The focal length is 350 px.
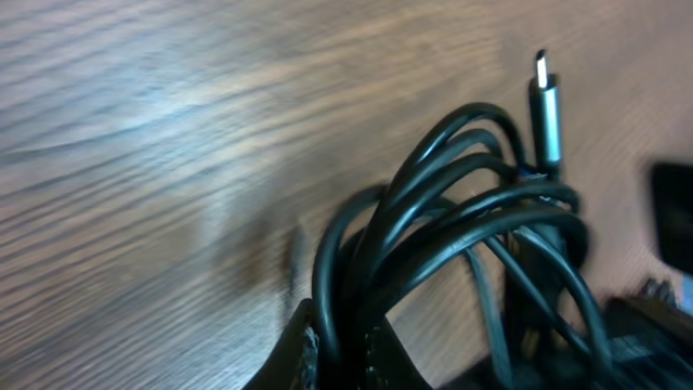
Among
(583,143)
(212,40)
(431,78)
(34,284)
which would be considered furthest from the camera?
(583,143)

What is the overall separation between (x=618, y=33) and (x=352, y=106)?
1.175 ft

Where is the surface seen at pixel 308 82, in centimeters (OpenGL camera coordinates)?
(-2.3, 6.5, -20.3)

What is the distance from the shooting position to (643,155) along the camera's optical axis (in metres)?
0.41

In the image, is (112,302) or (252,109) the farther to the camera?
(252,109)

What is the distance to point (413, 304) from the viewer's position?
0.790ft

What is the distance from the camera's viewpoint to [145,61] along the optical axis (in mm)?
163

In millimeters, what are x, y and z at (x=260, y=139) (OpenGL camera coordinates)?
(-47, 30, -190)

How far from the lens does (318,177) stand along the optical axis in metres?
0.21

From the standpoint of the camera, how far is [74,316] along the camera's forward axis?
150 mm

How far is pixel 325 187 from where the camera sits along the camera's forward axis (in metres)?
0.21

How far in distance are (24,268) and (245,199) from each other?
0.307 ft

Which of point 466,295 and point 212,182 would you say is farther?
point 466,295

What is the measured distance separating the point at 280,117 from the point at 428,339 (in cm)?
18.0

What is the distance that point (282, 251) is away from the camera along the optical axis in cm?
19.6

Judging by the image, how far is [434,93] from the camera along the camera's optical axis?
251mm

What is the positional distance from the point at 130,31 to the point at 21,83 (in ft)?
0.16
